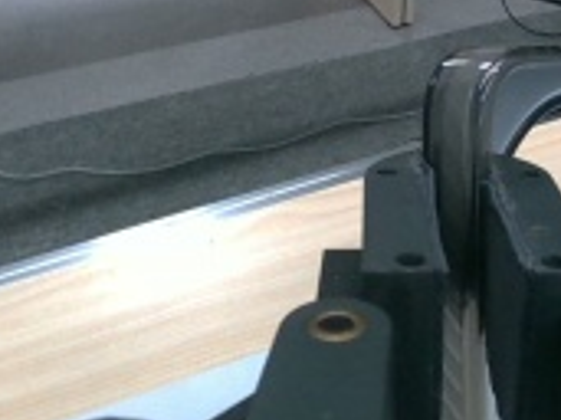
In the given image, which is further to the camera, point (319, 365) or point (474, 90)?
point (474, 90)

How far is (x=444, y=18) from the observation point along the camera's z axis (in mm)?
1765

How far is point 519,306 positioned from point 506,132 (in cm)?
4.2

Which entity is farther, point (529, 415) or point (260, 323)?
point (260, 323)

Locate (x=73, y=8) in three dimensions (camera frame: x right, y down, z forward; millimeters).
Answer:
(-534, -532, 1943)

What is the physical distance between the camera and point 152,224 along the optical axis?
133.6 centimetres

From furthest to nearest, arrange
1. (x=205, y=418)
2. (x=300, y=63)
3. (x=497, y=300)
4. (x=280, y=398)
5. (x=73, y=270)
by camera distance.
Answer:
1. (x=300, y=63)
2. (x=73, y=270)
3. (x=205, y=418)
4. (x=497, y=300)
5. (x=280, y=398)

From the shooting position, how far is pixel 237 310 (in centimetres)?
33.2

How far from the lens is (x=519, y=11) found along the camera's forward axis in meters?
1.751

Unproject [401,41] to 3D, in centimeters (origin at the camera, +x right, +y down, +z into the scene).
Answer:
(29.9, -41.5, 171.0)

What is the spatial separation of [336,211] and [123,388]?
0.133 meters

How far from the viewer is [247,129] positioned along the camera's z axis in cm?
150.5

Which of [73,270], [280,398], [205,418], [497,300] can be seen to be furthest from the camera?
[73,270]

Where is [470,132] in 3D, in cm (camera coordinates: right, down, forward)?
(2.9, -1.1, 10.3)

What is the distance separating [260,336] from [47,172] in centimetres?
123.1

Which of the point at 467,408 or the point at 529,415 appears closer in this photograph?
the point at 529,415

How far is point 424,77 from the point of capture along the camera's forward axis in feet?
5.222

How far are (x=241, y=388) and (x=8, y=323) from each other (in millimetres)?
122

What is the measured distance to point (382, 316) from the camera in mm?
72

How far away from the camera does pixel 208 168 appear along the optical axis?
142.8cm

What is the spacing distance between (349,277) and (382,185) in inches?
0.63

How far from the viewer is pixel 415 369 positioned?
8.0 cm

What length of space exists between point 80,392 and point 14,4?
1877 mm
